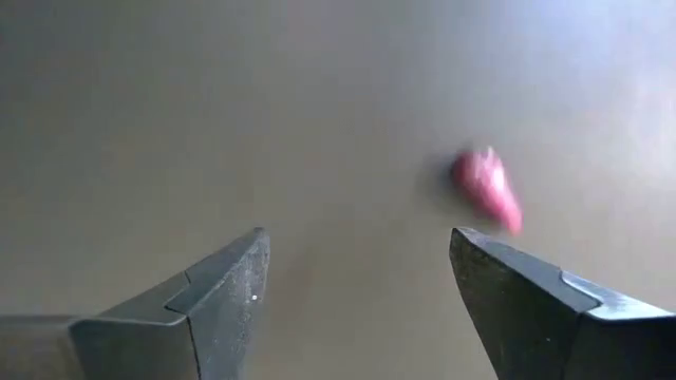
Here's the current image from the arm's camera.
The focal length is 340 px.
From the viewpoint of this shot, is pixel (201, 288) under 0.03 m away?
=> No.
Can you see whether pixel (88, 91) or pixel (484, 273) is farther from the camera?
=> pixel (88, 91)
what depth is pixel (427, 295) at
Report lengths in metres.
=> 0.215
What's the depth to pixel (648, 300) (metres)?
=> 0.232
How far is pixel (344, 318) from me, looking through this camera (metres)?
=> 0.207
